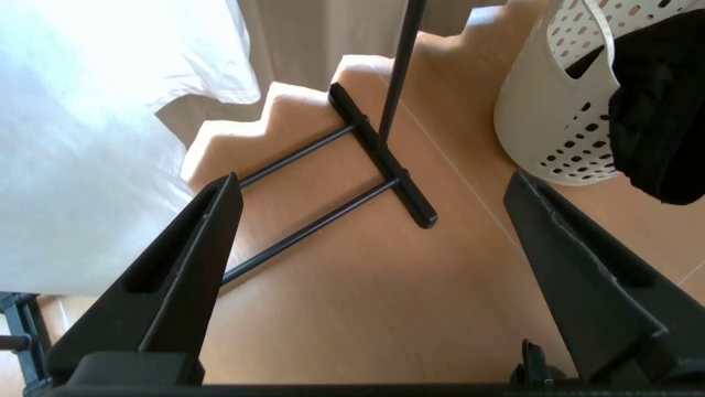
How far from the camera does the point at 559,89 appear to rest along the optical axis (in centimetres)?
60.2

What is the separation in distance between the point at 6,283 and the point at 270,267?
51.5 centimetres

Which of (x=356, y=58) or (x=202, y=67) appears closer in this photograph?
(x=202, y=67)

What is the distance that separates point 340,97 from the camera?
0.861m

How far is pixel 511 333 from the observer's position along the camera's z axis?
27.92 inches

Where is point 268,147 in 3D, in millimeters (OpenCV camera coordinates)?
(-197, -124, 839)

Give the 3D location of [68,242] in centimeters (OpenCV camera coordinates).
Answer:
(-19.4, 2.8, 24.0)

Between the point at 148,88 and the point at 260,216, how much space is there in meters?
0.388

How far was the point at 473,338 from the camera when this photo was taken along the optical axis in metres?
0.704

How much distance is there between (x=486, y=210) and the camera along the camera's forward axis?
80.2cm

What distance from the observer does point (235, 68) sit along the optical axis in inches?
16.31

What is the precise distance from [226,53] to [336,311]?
508 mm

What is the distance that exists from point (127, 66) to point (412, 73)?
713 mm

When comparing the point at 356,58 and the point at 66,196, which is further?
the point at 356,58

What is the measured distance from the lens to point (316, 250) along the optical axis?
2.466ft

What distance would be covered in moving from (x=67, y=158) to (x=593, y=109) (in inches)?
26.18

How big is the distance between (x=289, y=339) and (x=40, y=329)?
0.450 m

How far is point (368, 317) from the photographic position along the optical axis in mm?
709

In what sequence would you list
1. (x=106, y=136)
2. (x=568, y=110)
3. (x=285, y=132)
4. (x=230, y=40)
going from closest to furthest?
(x=106, y=136) < (x=230, y=40) < (x=568, y=110) < (x=285, y=132)

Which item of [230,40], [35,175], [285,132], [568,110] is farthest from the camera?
[285,132]

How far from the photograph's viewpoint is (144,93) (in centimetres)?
42.5

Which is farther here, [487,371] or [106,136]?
[487,371]

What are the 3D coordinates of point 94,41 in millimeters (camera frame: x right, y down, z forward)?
(-230, -141, 313)
